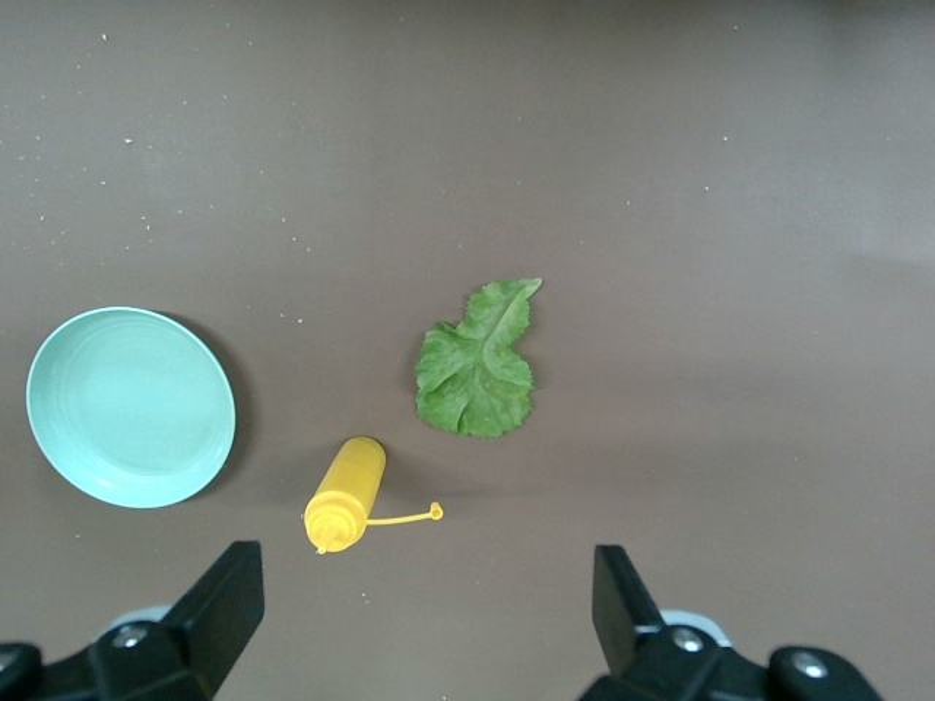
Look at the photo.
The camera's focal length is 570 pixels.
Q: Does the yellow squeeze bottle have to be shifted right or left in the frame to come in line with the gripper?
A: right
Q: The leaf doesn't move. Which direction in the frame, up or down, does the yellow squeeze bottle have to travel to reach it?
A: up
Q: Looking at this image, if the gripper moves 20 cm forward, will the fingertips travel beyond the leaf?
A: no
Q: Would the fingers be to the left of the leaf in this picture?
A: yes
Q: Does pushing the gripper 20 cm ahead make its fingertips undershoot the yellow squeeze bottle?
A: yes
